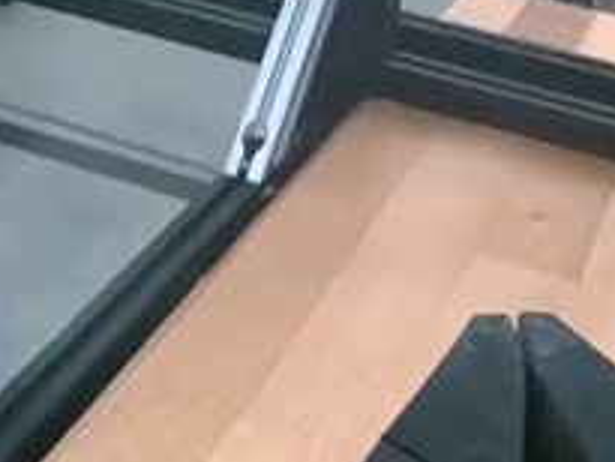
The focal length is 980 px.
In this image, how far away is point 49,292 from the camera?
1556 mm

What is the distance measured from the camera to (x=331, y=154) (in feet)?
1.563

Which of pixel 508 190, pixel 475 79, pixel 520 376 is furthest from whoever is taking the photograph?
pixel 475 79

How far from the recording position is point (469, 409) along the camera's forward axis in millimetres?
79

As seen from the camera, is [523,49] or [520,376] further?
[523,49]

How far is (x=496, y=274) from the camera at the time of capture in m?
0.406

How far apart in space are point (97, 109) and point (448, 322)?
1709 mm

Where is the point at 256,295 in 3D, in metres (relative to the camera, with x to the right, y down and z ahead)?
(-0.019, 0.025, 0.391)

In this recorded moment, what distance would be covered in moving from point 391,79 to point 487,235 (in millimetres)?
126

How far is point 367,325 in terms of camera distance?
37.9 cm

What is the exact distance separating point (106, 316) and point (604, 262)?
0.682 feet

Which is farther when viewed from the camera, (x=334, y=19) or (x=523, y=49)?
(x=523, y=49)

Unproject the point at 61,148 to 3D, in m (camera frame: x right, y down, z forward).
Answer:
(-0.451, -0.156, 1.885)

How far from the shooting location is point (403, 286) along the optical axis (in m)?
0.398

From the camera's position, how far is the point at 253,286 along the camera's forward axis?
396 millimetres

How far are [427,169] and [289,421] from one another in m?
0.174

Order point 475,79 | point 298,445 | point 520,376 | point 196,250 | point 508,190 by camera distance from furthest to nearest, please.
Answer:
1. point 475,79
2. point 508,190
3. point 196,250
4. point 298,445
5. point 520,376

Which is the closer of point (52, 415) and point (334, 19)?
point (52, 415)

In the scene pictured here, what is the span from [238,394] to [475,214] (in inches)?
5.94

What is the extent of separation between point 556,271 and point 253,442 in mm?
155

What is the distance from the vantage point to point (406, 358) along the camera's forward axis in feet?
1.193

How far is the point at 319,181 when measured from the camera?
457 millimetres

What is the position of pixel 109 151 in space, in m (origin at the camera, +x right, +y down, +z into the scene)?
(-0.363, -0.151, 1.881)
